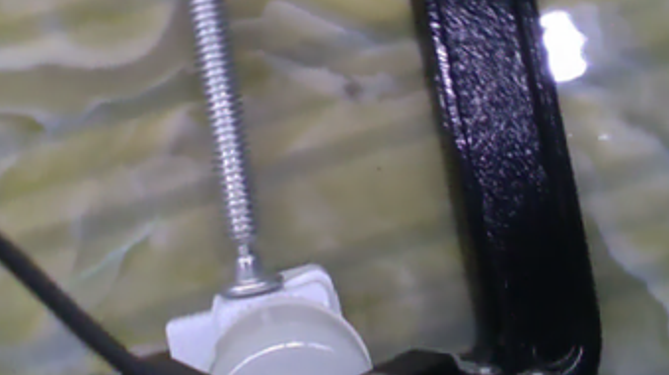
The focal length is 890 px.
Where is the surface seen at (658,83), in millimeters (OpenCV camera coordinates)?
(125, -40, 348)

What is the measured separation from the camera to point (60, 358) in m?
0.334

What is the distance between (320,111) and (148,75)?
6.7 cm

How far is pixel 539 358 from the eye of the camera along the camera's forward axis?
33.3 cm

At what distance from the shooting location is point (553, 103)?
33.2cm

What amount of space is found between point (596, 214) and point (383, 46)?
104 mm

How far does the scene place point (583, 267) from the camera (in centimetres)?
33.4

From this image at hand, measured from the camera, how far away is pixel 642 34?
1.140 feet

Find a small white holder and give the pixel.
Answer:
(259,306)

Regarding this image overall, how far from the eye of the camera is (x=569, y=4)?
345 millimetres

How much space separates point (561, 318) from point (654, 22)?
0.120m

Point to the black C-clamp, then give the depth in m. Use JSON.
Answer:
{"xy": [478, 66], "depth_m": 0.329}

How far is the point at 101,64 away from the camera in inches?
13.06

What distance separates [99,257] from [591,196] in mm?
188

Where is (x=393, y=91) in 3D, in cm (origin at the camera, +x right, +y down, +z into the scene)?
(2.3, -3.7, 34.1)

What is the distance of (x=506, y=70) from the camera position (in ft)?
1.081

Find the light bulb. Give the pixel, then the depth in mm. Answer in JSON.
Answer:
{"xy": [285, 350], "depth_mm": 214}
